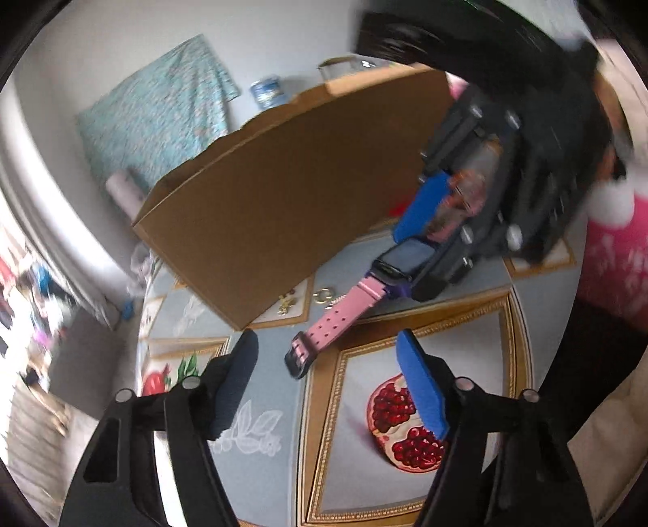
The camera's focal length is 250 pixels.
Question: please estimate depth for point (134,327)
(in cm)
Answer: It's 116.0 centimeters away.

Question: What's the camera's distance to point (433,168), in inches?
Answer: It's about 6.1 inches away.

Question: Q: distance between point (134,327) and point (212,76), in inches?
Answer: 73.8 inches or so.

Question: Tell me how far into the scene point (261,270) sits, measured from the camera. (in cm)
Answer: Maybe 17.1 centimeters.

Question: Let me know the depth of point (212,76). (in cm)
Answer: It's roughly 132.4 centimeters from the lens.

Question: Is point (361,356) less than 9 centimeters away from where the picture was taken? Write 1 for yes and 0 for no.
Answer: 0

